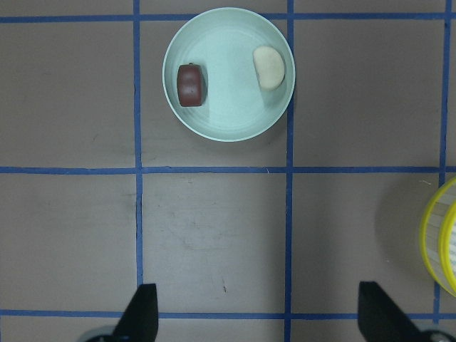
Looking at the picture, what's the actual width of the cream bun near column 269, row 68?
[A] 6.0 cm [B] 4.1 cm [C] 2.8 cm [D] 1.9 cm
B
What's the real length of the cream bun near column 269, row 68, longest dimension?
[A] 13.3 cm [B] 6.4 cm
B
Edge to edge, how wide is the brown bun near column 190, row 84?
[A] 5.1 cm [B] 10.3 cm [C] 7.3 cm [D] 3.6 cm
D
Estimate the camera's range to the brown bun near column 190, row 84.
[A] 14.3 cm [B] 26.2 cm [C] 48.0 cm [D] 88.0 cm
C
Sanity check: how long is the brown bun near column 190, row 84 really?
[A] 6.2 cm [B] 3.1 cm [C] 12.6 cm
A
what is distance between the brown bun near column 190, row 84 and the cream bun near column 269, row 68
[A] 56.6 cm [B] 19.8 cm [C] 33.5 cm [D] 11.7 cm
D
